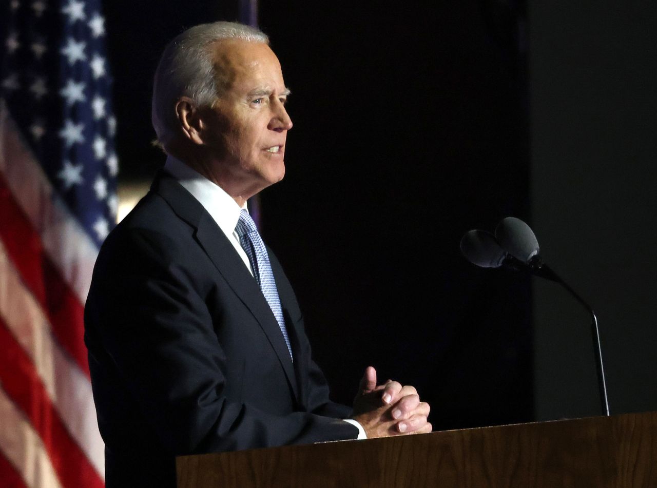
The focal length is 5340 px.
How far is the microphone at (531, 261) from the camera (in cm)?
749.3
